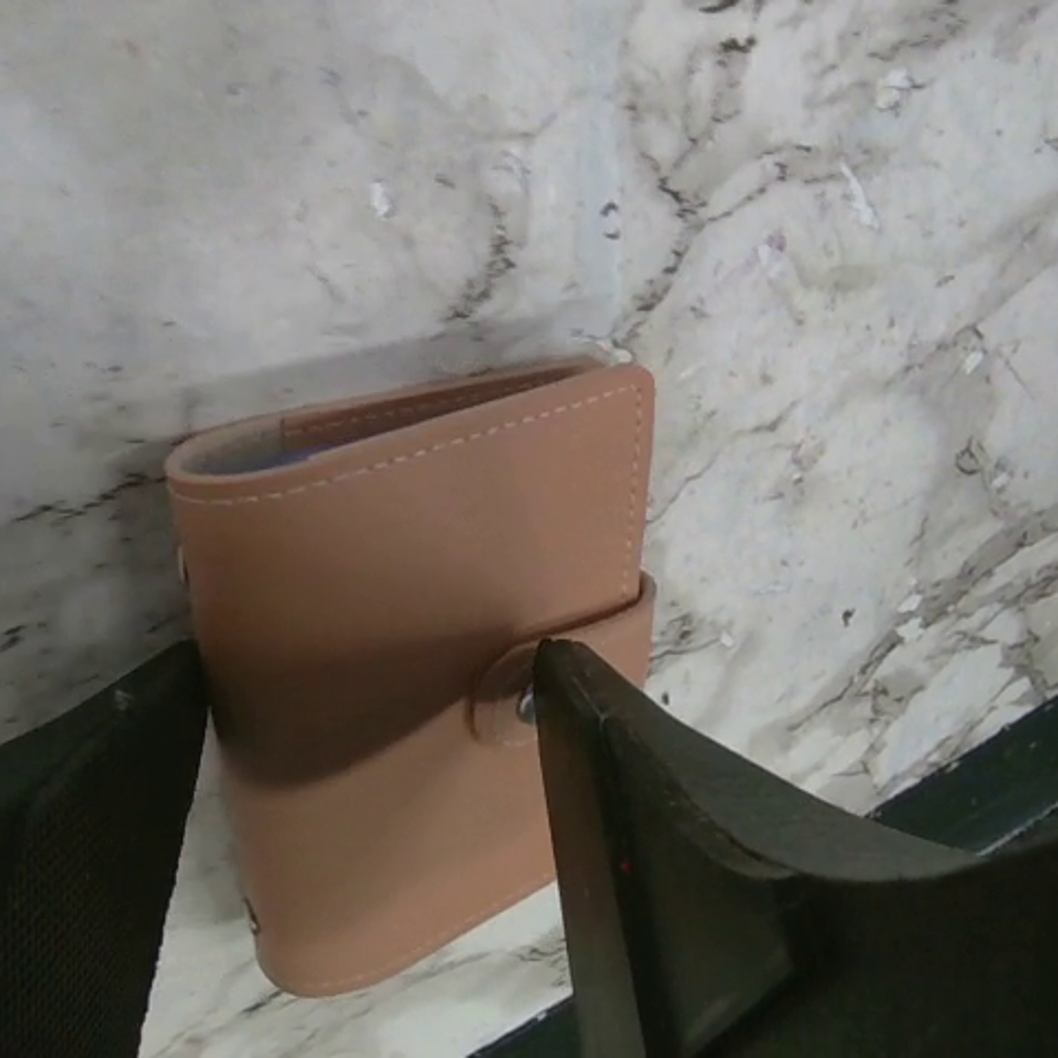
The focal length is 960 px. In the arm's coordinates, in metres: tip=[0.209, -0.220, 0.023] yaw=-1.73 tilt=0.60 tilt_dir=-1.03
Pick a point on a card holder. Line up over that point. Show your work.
Card holder: at (411, 519)
Going straight down, the gripper lands at: (370, 660)
Offset right in the image ≈ 0.004 m
Offset up in the image ≈ 0.027 m
Image right, in the arm's axes = (cos(yaw), sin(yaw)) = (cos(-1.73), sin(-1.73)) = (-0.159, -0.987)
Image up, in the arm's axes = (-sin(yaw), cos(yaw)) = (0.987, -0.159)
Move = offset right × image right + offset up × image up = 0.004 × (-0.159, -0.987) + 0.027 × (0.987, -0.159) = (0.026, -0.008) m
New position = tip + move = (0.209, -0.220) + (0.026, -0.008) = (0.235, -0.228) m
Distance to move = √(0.026² + (-0.008)²) = 0.027 m
Lined up before moving (within 0.02 m)? 0.027 ≥ 0.02, so no
